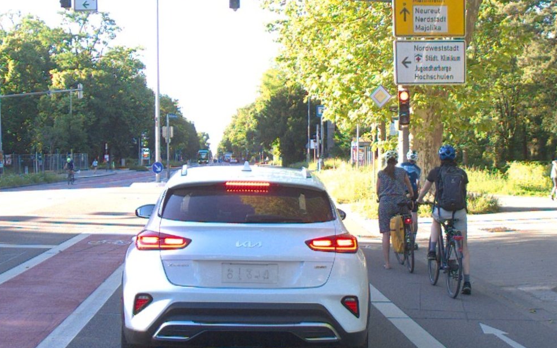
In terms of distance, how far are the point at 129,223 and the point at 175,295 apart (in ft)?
53.0

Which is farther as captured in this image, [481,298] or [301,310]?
[481,298]

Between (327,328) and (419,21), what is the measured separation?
56.2ft

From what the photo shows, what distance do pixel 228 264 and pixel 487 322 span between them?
12.7 feet

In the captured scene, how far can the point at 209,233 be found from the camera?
617cm

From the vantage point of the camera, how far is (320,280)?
6.14 meters

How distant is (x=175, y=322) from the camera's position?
239 inches

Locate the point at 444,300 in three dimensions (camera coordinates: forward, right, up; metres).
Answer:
(10.50, 1.90, -1.38)

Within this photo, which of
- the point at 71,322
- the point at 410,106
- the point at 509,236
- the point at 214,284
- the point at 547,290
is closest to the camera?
the point at 214,284

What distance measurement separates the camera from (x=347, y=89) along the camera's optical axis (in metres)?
24.0

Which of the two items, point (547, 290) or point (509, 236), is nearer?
point (547, 290)

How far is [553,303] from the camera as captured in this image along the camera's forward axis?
33.7 feet

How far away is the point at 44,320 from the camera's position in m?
8.80

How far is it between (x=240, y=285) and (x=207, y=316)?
292 millimetres

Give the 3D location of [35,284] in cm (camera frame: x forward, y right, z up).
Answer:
(1121, -300, -130)

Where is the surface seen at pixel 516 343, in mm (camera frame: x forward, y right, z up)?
(8028, 2086, -1412)

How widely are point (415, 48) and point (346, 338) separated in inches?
665

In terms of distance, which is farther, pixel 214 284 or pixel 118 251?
pixel 118 251

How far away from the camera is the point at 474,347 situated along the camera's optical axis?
782 cm

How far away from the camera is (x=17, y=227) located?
19975 millimetres

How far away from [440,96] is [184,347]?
66.3ft

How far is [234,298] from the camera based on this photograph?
603 cm

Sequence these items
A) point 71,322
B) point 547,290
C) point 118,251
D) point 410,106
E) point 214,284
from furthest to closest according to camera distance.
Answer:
1. point 410,106
2. point 118,251
3. point 547,290
4. point 71,322
5. point 214,284
